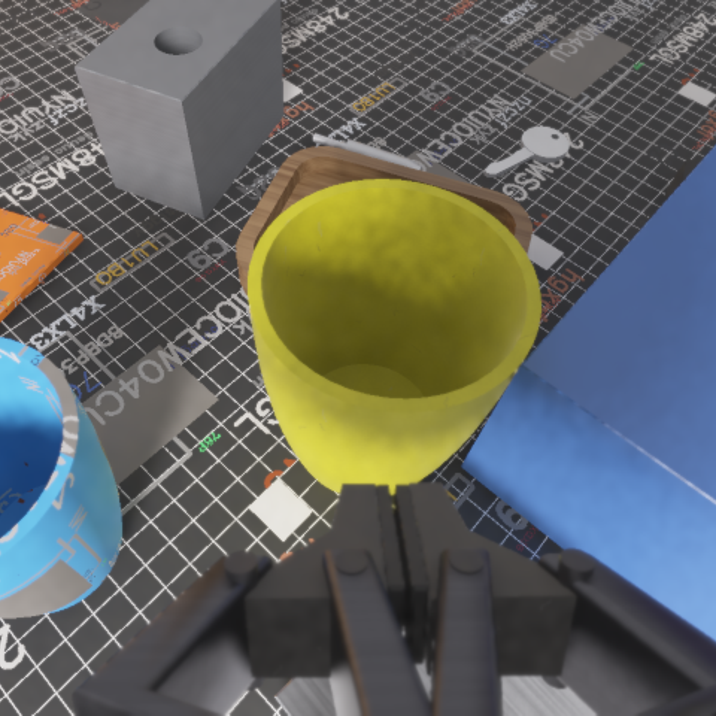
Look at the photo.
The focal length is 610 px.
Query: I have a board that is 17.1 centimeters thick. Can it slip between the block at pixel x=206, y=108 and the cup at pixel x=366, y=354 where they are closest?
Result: No.
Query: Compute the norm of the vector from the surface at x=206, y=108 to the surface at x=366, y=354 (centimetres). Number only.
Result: 11.6
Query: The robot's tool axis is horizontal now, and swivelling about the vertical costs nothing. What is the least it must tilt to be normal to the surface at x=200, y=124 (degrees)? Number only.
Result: 0
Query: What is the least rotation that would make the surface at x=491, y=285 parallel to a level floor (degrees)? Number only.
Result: 88
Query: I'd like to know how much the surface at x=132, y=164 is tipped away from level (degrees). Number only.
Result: 90
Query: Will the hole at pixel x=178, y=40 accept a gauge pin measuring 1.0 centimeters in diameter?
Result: Yes.
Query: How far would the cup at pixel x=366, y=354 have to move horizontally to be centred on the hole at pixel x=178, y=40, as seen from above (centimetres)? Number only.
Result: 15.8
